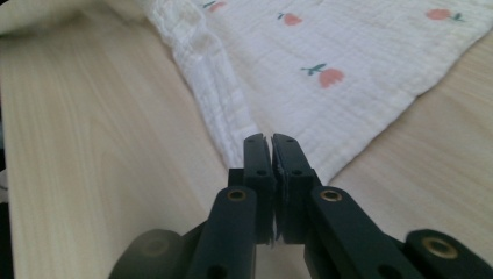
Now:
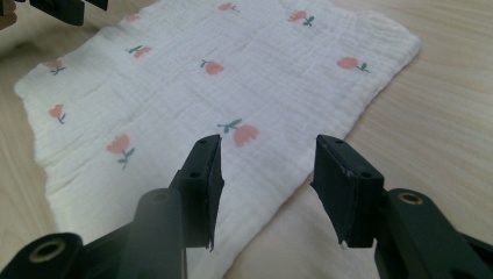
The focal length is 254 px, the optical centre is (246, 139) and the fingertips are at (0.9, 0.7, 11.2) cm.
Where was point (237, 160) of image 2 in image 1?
[322, 99]
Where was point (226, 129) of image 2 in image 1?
[310, 72]
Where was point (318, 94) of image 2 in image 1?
[406, 43]
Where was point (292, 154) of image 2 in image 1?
[382, 94]
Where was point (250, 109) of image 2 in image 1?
[333, 56]
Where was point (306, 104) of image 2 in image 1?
[392, 51]
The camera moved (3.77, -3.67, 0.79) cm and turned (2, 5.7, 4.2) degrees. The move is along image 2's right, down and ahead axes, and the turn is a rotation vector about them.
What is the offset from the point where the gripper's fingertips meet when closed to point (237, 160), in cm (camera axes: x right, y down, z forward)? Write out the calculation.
Match in image 1: (322, 99)
Lens distortion: small
With the camera's turn undone = (322, 99) rotated by (-2, -5.7, -4.2) degrees = (292, 104)
Disparity in y = 104 - 160 = -56 px
Pixels from centre = 104 - 139 = -35 px
Depth = (focal length * move down - pixels from centre * move ahead) / disparity = (254 * (-3.67) - (-35) * 0.79) / (-56) = (-932.18 - (-27.65)) / (-56) = -904.53 / (-56) = 16.2 cm
Right of the camera = (x - centre x) * depth / focal length = (237 - 246) * 16.2 / 254 = -0.6 cm
Down from the camera = (y - centre y) * depth / focal length = (160 - 139) * 16.2 / 254 = 1.3 cm
Offset = (right, down, depth) - fingertips = (-0.6, 1.3, 16.2) - (0.9, 0.7, 11.2) = (-1.5, 0.6, 5.0) cm
Would the fingertips close on that exact spot? no
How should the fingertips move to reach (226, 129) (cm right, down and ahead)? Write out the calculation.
Match in image 1: (310, 72)
Lens distortion: small
With the camera's turn undone = (310, 72) rotated by (-2, -5.7, -4.2) degrees = (279, 79)
Disparity in x = 279 - 226 = 53 px
Pixels from centre = 279 - 246 = 33 px
Depth = (focal length * move right - pixels from centre * move ahead) / disparity = (254 * 3.77 - 33 * 0.79) / 53 = (957.58 - 26.07) / 53 = 931.51 / 53 = 17.6 cm
Right of the camera = (x - centre x) * depth / focal length = (226 - 246) * 17.6 / 254 = -1.4 cm
Down from the camera = (y - centre y) * depth / focal length = (129 - 139) * 17.6 / 254 = -0.7 cm
Offset = (right, down, depth) - fingertips = (-1.4, -0.7, 17.6) - (0.9, 0.7, 11.2) = (-2.3, -1.4, 6.4) cm
Would the fingertips close on that exact spot? no
